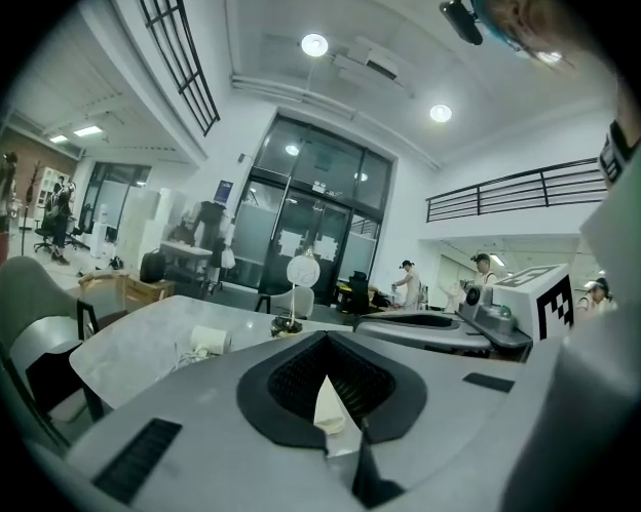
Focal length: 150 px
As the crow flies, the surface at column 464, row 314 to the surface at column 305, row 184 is 366cm.
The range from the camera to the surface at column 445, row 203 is 328cm.
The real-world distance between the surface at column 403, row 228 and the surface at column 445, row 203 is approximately 135cm.
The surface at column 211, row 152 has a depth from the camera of 253cm.
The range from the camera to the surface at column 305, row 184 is 333cm.
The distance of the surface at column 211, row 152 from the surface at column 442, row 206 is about 563cm.
